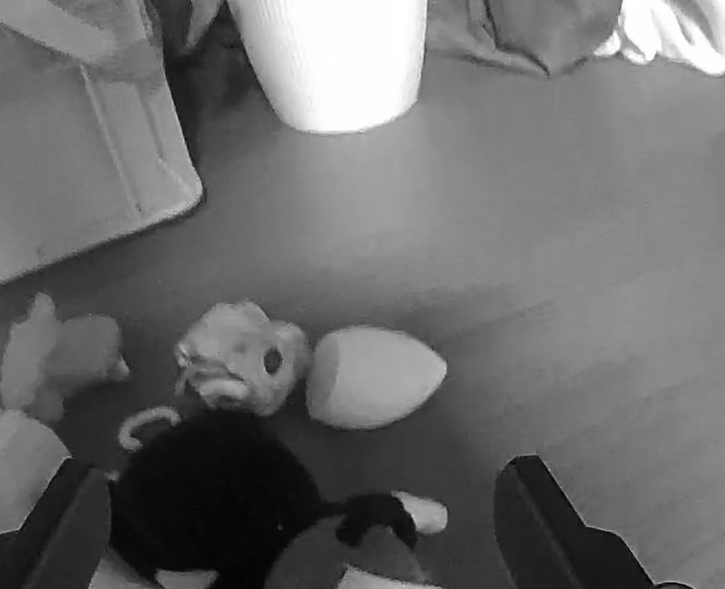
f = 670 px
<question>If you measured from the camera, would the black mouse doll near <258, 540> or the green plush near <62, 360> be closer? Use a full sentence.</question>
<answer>Between the black mouse doll near <258, 540> and the green plush near <62, 360>, the one more in the foreground is the black mouse doll.</answer>
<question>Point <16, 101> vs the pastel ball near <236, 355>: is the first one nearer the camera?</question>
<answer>no</answer>
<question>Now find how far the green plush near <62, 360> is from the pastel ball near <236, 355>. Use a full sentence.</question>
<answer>Measured in 3D, the distance from the pastel ball near <236, 355> to the green plush near <62, 360> is 85 millimeters.</answer>
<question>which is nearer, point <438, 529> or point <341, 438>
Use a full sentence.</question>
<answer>Between point <438, 529> and point <341, 438>, the one closer to the camera is point <438, 529>.</answer>
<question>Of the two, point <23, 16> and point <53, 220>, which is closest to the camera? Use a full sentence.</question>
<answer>In the depth comparison of point <23, 16> and point <53, 220>, the closer one is point <23, 16>.</answer>
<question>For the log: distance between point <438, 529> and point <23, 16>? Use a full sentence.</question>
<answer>Going straight from point <438, 529> to point <23, 16> covers 273 millimeters.</answer>
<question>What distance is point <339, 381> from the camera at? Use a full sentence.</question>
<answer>Point <339, 381> has a depth from the camera of 233 millimeters.</answer>
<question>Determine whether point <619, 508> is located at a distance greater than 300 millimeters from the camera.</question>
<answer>no</answer>
